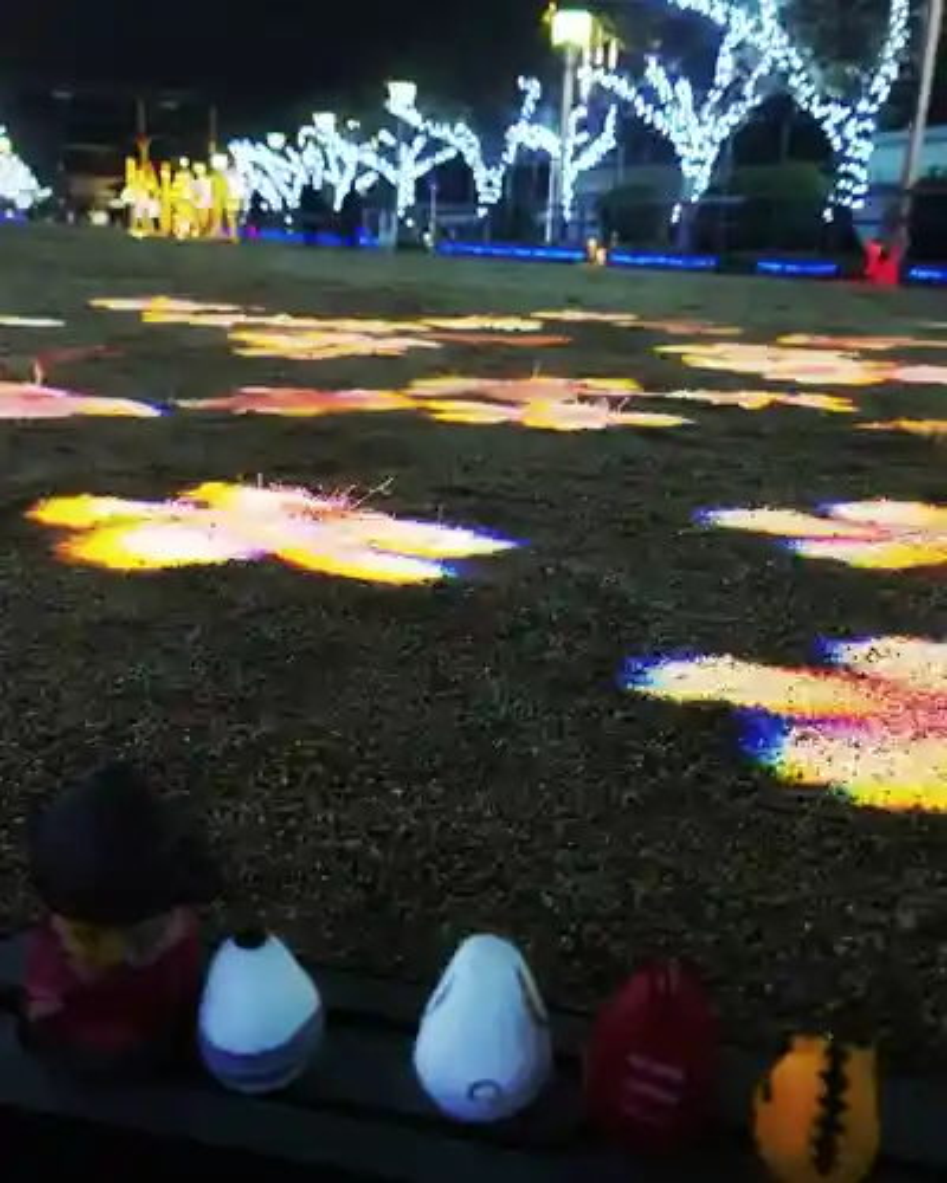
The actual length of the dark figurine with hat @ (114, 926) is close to 9 centimeters.
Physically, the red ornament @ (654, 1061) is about 5 centimeters in length.
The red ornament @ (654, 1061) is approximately 4 centimeters in width.
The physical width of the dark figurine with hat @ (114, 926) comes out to 5 centimeters.
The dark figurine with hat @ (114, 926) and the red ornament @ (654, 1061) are 16 centimeters apart.
